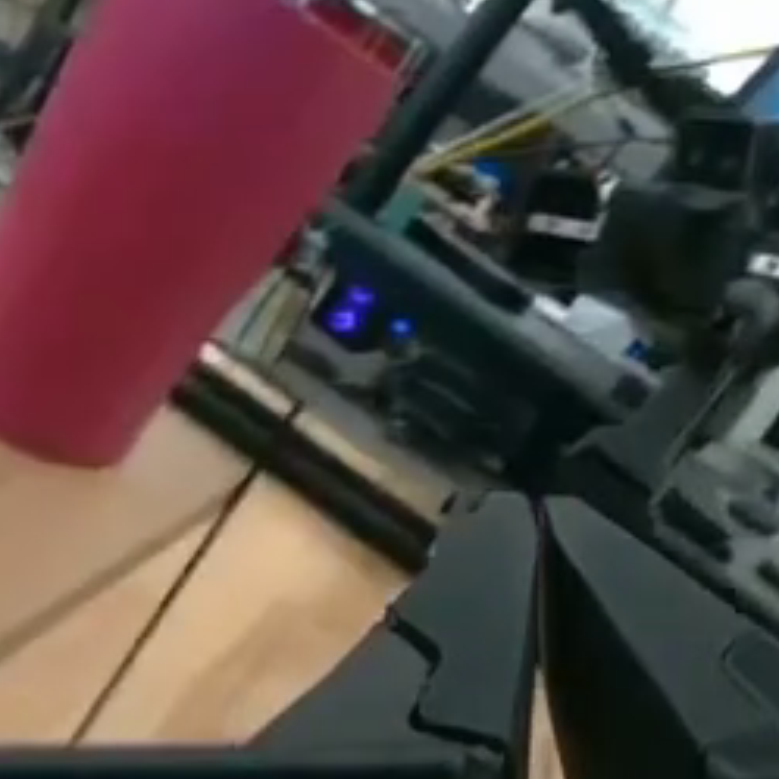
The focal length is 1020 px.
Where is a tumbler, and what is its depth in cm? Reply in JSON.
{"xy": [154, 186], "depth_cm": 24.1}
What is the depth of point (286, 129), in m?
0.242
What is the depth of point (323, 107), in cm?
24.4
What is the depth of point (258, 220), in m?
0.255
